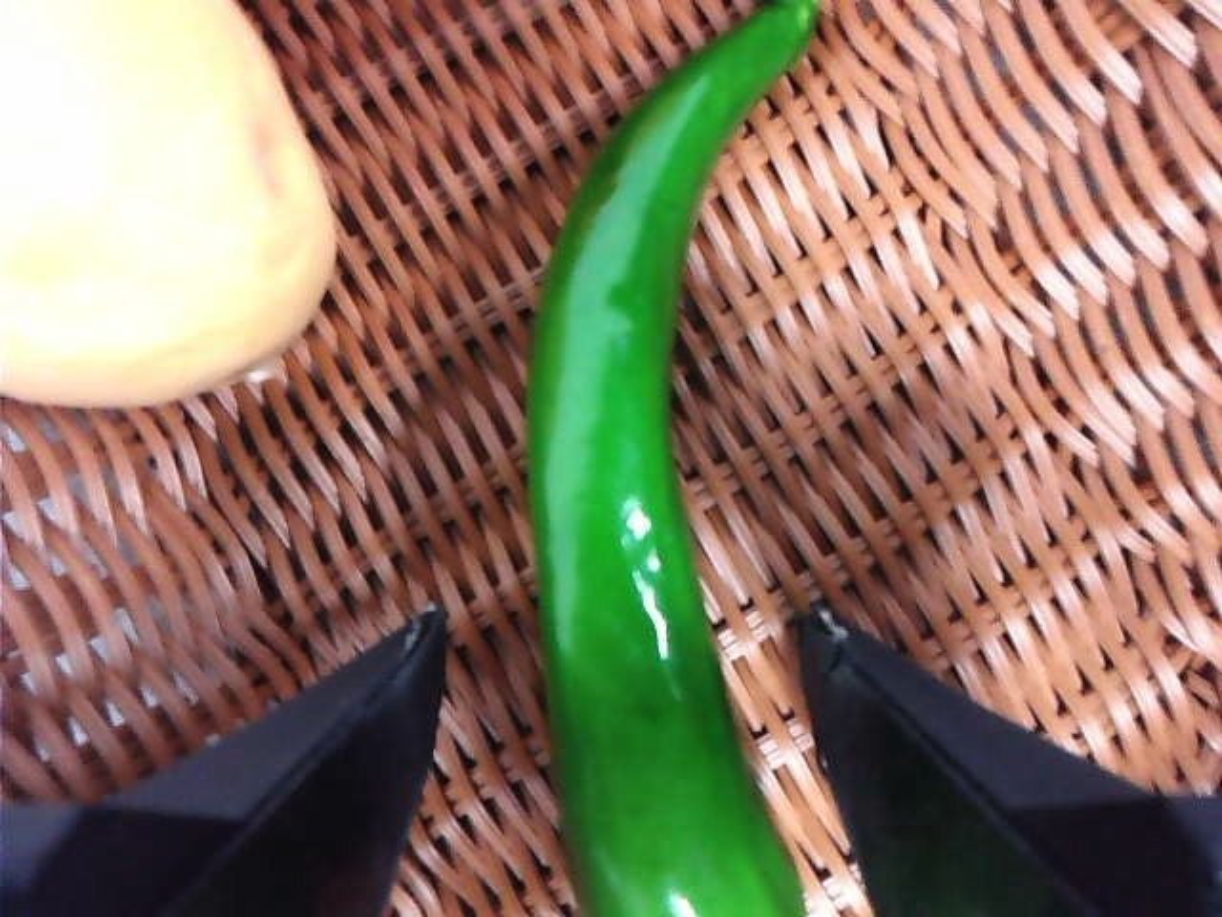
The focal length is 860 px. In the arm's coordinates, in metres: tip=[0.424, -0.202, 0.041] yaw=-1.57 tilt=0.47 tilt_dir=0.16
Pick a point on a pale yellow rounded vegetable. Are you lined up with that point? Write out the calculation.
Pale yellow rounded vegetable: pixel (146, 201)
Spot straight below the gripper: (624, 635)
Gap right in the picture ≈ -0.055 m
Gap up in the picture ≈ 0.056 m
Picture right, in the arm's axes = (cos(yaw), sin(yaw)) = (cos(-1.57), sin(-1.57)) = (0.001, -1.000)
Picture up, in the arm's axes = (-sin(yaw), cos(yaw)) = (1.000, 0.001)
Move = gap right × picture right + gap up × picture up = -0.055 × (0.001, -1.000) + 0.056 × (1.000, 0.001) = (0.056, 0.055) m
Goal = tip + move = (0.424, -0.202) + (0.056, 0.055) = (0.480, -0.147) m
Distance to move = √(0.056² + 0.055²) = 0.078 m
Lined up (within 0.02 m)? 0.078 ≥ 0.02, so no
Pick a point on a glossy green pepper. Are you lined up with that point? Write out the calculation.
Glossy green pepper: pixel (619, 514)
Spot straight below the gripper: (624, 635)
Gap right in the picture ≈ 0.000 m
Gap up in the picture ≈ 0.018 m
Picture right, in the arm's axes = (cos(yaw), sin(yaw)) = (cos(-1.57), sin(-1.57)) = (0.001, -1.000)
Picture up, in the arm's axes = (-sin(yaw), cos(yaw)) = (1.000, 0.001)
Move = gap right × picture right + gap up × picture up = 0.000 × (0.001, -1.000) + 0.018 × (1.000, 0.001) = (0.018, 0.000) m
Goal = tip + move = (0.424, -0.202) + (0.018, 0.000) = (0.442, -0.202) m
Distance to move = √(0.018² + 0.000²) = 0.018 m
Lined up (within 0.02 m)? 0.018 < 0.02, so yes
